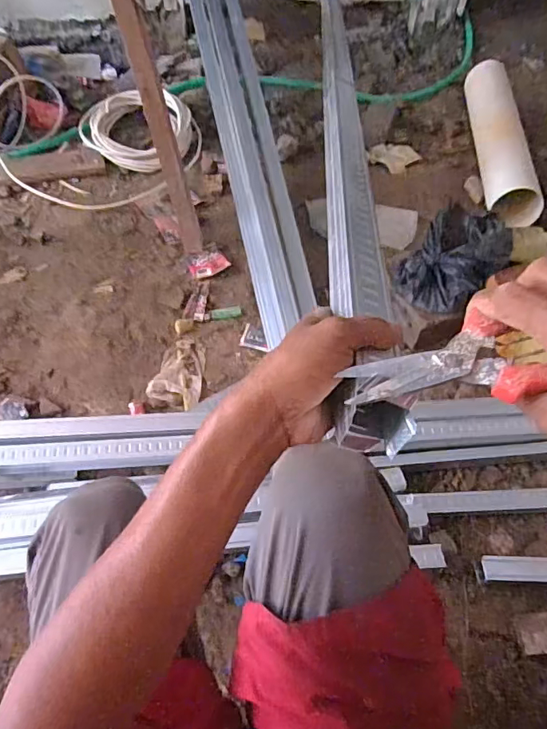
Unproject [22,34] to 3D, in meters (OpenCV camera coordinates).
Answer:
(-0.782, -1.016, 1.685)

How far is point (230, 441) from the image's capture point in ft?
0.921

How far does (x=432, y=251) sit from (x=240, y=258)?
43.9 centimetres

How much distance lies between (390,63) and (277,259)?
1.152 m

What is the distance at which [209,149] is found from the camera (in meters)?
1.510

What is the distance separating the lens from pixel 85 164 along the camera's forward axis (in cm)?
141.4

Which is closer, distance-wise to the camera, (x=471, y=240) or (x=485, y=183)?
(x=471, y=240)

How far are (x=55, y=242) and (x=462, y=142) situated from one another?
3.678ft

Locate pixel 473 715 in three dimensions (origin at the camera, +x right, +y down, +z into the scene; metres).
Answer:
(0.266, 0.467, 0.612)

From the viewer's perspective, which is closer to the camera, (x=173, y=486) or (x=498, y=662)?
(x=173, y=486)

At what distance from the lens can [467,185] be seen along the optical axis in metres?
1.364

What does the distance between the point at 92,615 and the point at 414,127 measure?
1617 millimetres

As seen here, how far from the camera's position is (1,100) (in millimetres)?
1354

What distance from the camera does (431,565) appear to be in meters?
0.714

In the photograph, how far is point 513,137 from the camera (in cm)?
131.9

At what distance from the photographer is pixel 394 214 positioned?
123.6cm

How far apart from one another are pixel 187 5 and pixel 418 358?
1.765 metres

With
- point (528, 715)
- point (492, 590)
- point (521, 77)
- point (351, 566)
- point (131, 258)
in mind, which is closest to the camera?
point (351, 566)

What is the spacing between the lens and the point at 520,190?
1.182 metres

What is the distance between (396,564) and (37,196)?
4.204ft

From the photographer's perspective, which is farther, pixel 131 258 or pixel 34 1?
pixel 34 1

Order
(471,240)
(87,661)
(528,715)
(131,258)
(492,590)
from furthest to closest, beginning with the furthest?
(131,258)
(471,240)
(492,590)
(528,715)
(87,661)

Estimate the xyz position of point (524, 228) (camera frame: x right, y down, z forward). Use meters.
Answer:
(0.579, -0.306, 1.195)
